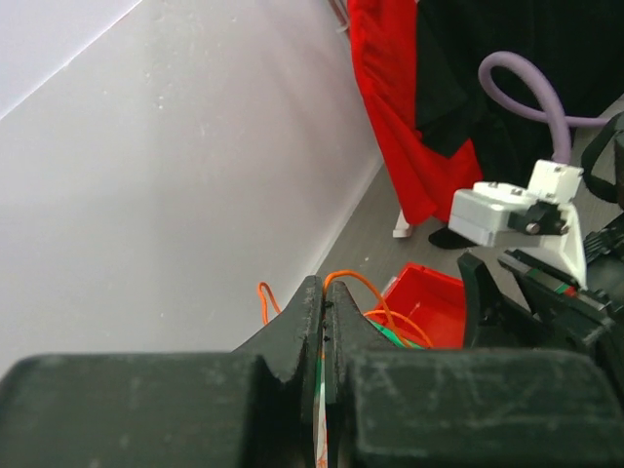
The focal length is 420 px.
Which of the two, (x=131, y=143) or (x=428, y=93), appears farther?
(x=131, y=143)

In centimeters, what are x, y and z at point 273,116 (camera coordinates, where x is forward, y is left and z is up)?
(83.4, 7.5, 23.1)

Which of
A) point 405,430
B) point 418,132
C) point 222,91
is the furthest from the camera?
point 222,91

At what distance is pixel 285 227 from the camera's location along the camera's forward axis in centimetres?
88.3

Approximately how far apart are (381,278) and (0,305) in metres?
0.604

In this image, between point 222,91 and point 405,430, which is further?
point 222,91

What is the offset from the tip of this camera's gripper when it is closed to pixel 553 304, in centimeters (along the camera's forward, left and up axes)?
(7.8, -13.1, -2.1)

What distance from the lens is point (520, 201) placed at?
21.3 cm

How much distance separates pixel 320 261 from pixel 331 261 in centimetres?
2.8

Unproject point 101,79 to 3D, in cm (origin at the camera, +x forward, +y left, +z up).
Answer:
(61.9, 30.4, 22.4)

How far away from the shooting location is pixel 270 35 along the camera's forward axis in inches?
31.88

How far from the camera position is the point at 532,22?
1.734ft

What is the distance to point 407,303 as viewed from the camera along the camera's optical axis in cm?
72.0

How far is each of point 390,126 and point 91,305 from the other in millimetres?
511

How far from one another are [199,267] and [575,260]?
635 millimetres

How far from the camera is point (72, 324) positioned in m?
0.624

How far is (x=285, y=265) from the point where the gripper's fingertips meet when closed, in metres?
0.749

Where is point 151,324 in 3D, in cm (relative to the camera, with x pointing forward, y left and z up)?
(70.6, 26.5, -15.0)

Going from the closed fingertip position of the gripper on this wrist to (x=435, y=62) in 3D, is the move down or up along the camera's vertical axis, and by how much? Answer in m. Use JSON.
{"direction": "up", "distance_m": 0.237}

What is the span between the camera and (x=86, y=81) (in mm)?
605

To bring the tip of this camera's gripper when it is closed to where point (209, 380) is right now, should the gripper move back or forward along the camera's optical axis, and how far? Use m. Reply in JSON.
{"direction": "back", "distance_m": 0.115}

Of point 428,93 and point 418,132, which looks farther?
point 418,132

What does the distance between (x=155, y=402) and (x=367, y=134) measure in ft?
3.436

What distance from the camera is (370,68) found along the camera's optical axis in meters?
0.578

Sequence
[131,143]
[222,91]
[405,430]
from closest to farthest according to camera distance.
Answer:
1. [405,430]
2. [131,143]
3. [222,91]

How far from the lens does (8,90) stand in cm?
54.7

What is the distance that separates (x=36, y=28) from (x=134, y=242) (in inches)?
12.33
